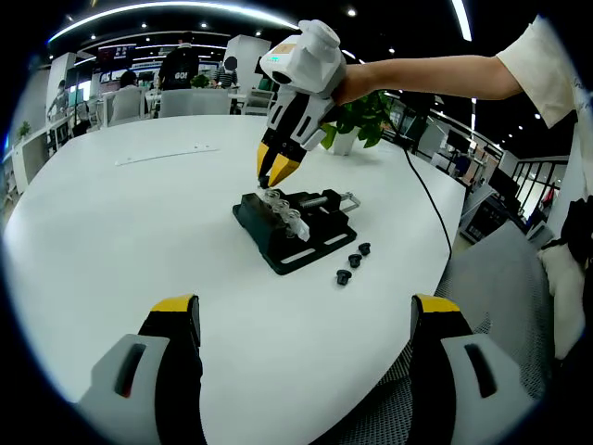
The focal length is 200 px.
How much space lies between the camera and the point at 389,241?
31.6 cm

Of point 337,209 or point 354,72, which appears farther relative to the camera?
point 337,209

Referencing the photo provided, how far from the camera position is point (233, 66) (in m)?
3.019

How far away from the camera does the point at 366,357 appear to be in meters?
0.144

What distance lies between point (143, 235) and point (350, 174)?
1.704 feet

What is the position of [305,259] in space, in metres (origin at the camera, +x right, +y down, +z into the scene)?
(0.004, 0.057, 0.235)

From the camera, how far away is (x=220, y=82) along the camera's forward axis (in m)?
3.080

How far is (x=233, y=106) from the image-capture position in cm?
304.6

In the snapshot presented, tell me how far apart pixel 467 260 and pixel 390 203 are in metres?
0.241

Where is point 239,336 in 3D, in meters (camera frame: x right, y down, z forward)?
(-0.056, 0.110, 0.142)

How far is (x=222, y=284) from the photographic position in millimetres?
182

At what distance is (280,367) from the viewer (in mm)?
126

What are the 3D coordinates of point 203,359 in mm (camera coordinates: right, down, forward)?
(-83, 123, 112)

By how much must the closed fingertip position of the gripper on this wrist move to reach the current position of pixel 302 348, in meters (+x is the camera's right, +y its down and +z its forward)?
(-0.003, 0.065, 0.030)

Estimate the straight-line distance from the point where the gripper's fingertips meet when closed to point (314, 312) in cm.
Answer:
8.0

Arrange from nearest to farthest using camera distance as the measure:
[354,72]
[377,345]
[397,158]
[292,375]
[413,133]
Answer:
[292,375]
[377,345]
[354,72]
[397,158]
[413,133]

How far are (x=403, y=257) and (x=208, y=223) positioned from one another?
306 millimetres

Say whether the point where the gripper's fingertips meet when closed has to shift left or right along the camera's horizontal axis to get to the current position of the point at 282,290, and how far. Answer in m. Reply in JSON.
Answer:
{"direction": "left", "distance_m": 0.025}

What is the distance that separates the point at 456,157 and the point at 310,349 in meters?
5.141

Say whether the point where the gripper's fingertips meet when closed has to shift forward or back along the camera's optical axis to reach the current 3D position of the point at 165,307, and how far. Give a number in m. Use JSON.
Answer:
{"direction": "back", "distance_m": 0.043}

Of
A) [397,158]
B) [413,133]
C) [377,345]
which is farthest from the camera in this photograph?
[413,133]

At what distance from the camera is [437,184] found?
2.779 feet

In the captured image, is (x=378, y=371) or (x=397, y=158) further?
(x=397, y=158)

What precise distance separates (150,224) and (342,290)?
0.271 meters

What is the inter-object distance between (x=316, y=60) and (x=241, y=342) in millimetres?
268

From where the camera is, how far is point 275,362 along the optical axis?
5.09 inches
